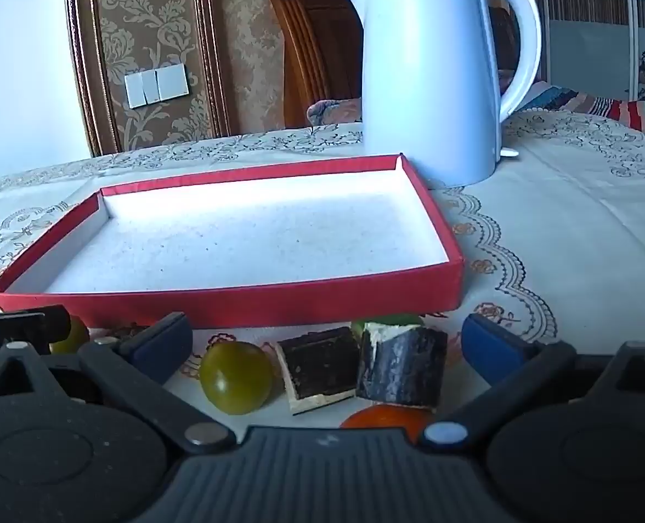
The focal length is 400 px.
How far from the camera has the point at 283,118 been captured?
4.238 feet

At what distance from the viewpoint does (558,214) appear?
0.303m

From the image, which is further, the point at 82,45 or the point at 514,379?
the point at 82,45

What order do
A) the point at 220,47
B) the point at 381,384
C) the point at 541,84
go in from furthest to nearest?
the point at 541,84 → the point at 220,47 → the point at 381,384

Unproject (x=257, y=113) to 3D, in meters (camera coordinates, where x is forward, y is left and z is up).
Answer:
(1.225, 0.208, 0.466)

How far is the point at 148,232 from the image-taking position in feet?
1.161

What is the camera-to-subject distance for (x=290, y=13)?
3.568 feet

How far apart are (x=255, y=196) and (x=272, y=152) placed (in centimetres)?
18.5

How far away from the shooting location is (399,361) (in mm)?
142

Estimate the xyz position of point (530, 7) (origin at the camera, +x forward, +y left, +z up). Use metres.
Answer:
(0.315, -0.213, 0.251)

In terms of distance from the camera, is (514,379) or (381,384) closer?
(514,379)

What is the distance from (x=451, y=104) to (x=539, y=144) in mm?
206

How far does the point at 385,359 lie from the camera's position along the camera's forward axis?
0.472 ft

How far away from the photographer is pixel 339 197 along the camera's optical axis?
36.7cm

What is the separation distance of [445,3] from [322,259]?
0.260 metres

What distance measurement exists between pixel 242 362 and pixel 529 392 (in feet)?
0.422

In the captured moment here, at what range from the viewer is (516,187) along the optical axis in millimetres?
364

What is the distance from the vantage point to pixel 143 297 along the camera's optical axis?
212 millimetres

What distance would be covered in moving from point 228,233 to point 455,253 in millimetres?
189

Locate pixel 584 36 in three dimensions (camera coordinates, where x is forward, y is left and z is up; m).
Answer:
(2.479, -2.190, 1.788)

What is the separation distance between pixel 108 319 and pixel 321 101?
3.538 ft

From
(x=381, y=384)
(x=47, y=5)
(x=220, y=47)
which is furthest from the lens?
(x=220, y=47)

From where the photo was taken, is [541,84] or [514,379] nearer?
[514,379]
